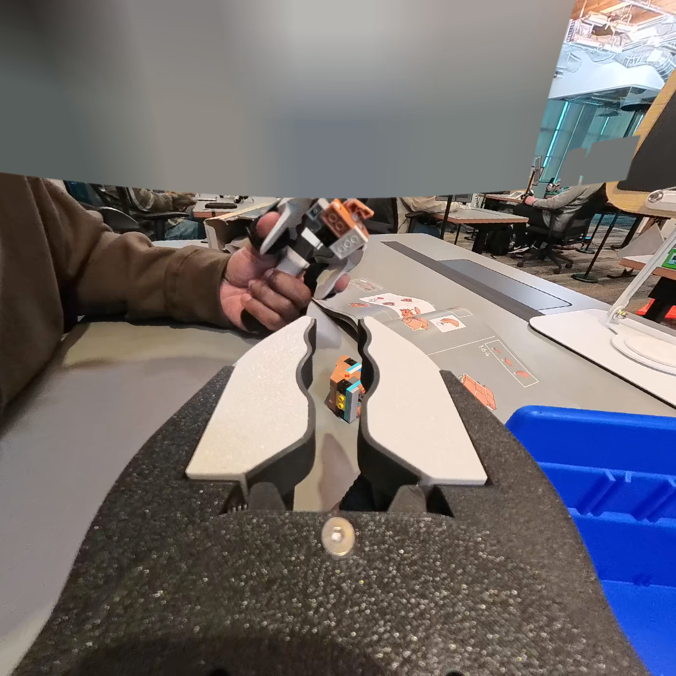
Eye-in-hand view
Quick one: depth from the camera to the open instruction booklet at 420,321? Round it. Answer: The depth is 0.30 meters.
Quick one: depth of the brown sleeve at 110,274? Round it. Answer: The depth is 0.32 meters.
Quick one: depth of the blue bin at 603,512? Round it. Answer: The depth is 0.12 meters.
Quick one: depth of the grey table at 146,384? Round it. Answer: The depth is 0.26 meters.
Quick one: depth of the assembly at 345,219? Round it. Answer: The depth is 0.22 meters.
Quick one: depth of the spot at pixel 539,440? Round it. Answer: The depth is 0.11 meters.
